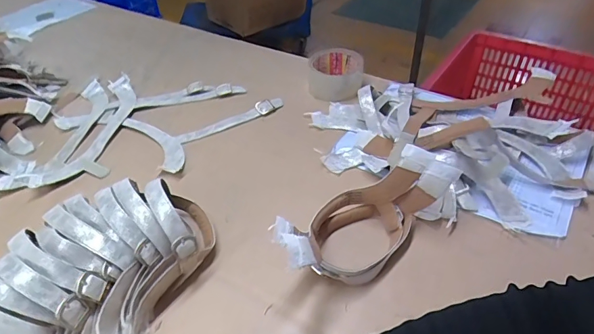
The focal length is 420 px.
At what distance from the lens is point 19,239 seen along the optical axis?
0.38m

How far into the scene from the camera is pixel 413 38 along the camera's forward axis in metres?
2.74

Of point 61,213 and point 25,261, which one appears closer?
point 25,261

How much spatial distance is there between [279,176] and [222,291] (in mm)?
187

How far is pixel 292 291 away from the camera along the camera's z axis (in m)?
0.42

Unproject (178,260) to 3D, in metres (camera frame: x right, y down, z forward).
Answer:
(-0.115, 0.091, 0.408)

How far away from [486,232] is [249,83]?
1.458 feet

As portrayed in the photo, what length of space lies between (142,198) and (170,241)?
0.183 ft

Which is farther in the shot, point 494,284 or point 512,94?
point 512,94

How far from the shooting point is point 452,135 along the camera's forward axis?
0.51 meters

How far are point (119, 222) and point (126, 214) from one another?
1.0cm

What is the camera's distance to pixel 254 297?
0.42m

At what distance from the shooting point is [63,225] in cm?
40.2

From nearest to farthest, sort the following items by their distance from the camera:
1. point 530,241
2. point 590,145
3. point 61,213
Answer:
point 61,213, point 530,241, point 590,145

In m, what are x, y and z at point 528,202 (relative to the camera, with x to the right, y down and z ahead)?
(0.276, 0.042, 0.501)

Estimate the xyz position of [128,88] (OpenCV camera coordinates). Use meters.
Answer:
(-0.287, -0.133, 0.711)

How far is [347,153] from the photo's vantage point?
1.890ft

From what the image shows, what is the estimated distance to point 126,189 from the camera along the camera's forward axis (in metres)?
0.43

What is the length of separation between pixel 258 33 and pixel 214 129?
6.707 feet

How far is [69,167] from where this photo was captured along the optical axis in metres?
0.57

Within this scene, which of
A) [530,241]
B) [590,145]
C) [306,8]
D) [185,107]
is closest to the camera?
[530,241]

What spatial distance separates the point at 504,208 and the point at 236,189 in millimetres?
328

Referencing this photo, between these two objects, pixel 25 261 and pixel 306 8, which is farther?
pixel 306 8
